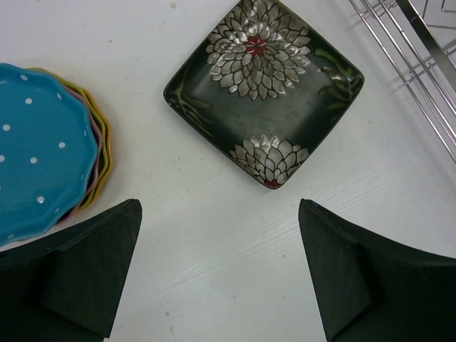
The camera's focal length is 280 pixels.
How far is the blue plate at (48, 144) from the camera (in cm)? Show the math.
Real span ≈ 16.8 cm
Opposite edges: (48, 75), (48, 229)
Span in the image = 229 - 75 = 154 px
Distance = focal length · real span / span in the image = 280 · 16.8 / 154 = 30.5 cm
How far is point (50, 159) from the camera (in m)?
0.303
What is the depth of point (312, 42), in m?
0.347
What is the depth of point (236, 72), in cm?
35.5
